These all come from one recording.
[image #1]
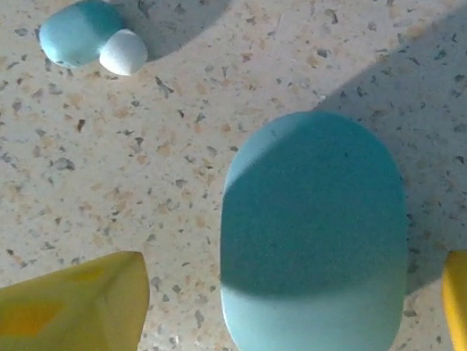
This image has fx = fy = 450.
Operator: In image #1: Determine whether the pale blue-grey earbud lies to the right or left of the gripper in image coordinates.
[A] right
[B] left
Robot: [B]
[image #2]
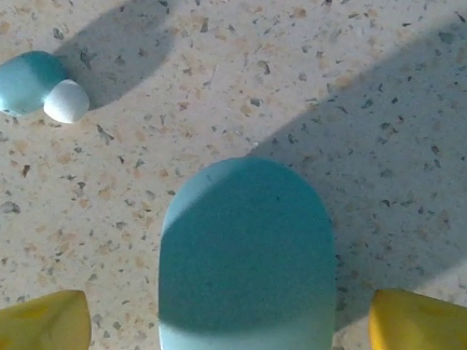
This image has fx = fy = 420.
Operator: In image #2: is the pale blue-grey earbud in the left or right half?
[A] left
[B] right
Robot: [A]
